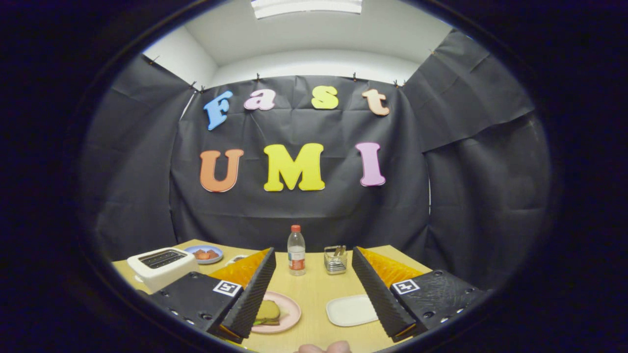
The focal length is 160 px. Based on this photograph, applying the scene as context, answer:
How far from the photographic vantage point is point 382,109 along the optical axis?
3.308 feet

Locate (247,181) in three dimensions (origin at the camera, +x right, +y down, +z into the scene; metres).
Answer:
(-0.437, 0.017, 0.896)

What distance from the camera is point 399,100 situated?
1.00m

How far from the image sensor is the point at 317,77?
1.01 m

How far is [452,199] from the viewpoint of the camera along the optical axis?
67.2 cm

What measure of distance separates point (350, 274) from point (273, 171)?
2.464ft

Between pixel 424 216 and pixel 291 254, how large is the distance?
2.935 feet

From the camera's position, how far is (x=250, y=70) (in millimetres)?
977

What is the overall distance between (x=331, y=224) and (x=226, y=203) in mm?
658

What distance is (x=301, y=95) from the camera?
0.99m

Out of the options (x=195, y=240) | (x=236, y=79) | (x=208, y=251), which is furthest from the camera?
(x=236, y=79)

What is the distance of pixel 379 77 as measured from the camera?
3.426ft

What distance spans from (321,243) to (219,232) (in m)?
0.65

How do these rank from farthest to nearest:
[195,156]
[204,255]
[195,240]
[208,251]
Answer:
[195,156]
[195,240]
[208,251]
[204,255]

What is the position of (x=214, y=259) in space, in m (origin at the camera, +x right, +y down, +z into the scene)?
(-0.447, 0.393, 0.476)

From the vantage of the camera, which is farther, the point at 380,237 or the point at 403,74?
the point at 403,74

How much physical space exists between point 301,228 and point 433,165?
3.185ft

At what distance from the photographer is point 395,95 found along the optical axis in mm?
1009

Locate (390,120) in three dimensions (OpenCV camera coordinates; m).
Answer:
(0.518, -0.483, 0.982)

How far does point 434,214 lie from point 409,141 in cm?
60.0

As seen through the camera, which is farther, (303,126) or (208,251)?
(303,126)

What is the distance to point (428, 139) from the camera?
0.88 m

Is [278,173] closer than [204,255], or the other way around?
[204,255]
